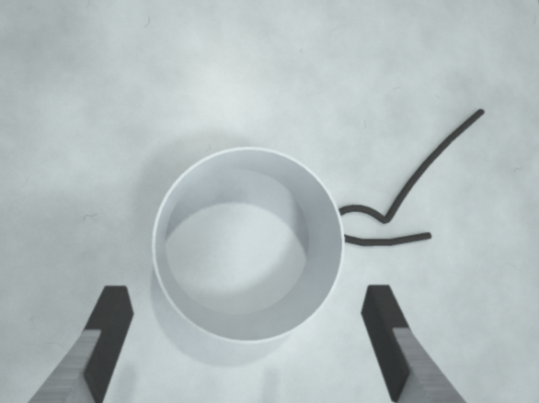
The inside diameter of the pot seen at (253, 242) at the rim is 11.3 cm.
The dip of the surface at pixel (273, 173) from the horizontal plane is 87°.
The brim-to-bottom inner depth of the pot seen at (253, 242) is 5.7 cm.
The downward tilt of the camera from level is 76°.
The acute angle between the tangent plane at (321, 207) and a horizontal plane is 89°.
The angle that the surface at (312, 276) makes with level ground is 88°.
